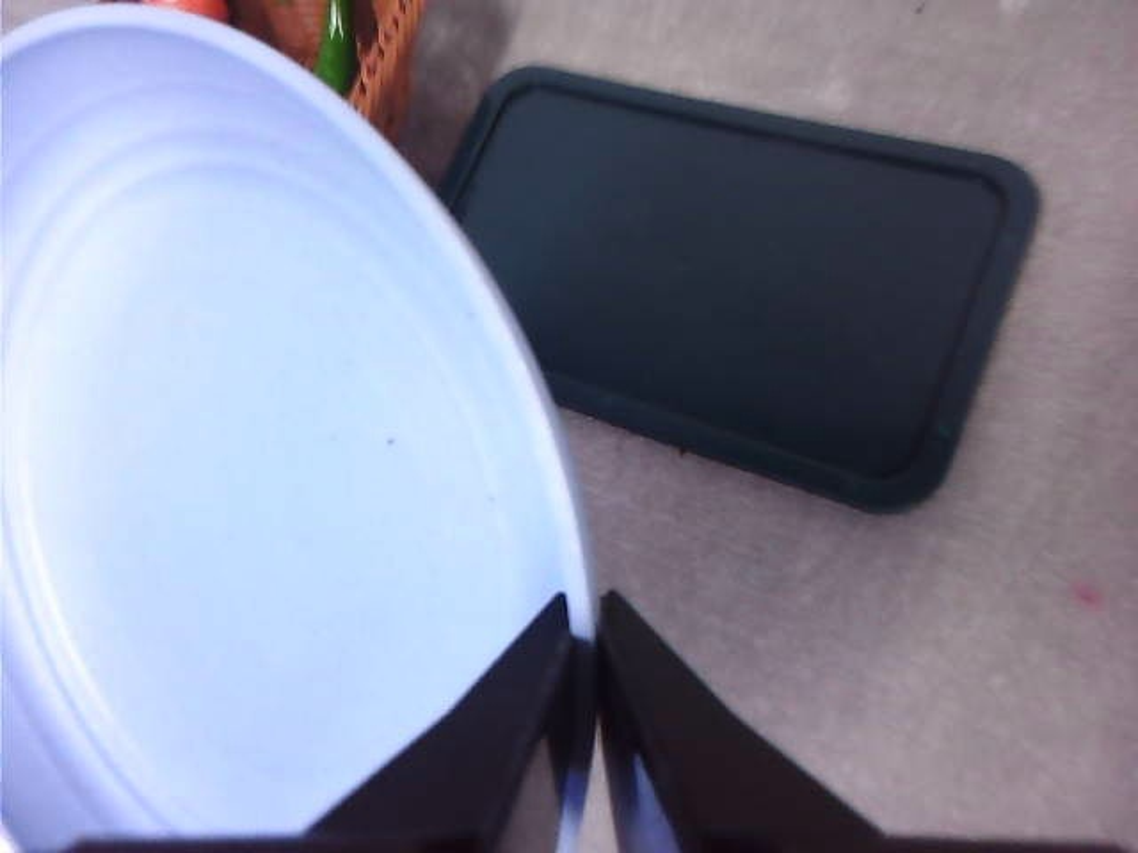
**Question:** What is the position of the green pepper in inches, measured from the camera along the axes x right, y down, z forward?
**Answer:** (-4.9, -7.1, 16.2)

